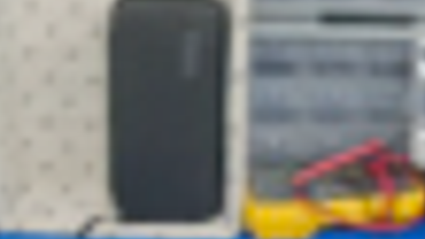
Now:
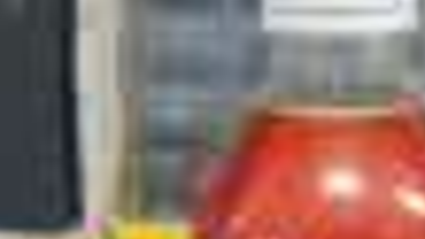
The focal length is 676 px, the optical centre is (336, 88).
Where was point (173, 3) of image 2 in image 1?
[272, 71]
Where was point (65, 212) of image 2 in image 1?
[213, 205]
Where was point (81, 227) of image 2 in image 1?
[224, 214]
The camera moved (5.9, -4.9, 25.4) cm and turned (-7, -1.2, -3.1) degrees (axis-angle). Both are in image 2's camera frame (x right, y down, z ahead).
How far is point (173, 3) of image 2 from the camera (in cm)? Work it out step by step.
In image 1: (272, 71)
Lens distortion: small
Without the rotation = (272, 71) rotated by (7, 1.2, 3.1) degrees = (289, -15)
Shift in x = 289 - 173 = 116 px
Pixels from centre = 289 - 336 = -47 px
Depth = (focal length * move right - pixels from centre * move ahead) / shift = (676 * 5.9 - (-47) * 25.4) / 116 = (3988.4 - (-1193.8)) / 116 = 5182.2 / 116 = 44.7 cm
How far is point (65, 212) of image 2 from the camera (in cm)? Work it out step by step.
In image 1: (213, 205)
Lens distortion: too large to triangulate
Depth ~ 38.3 cm
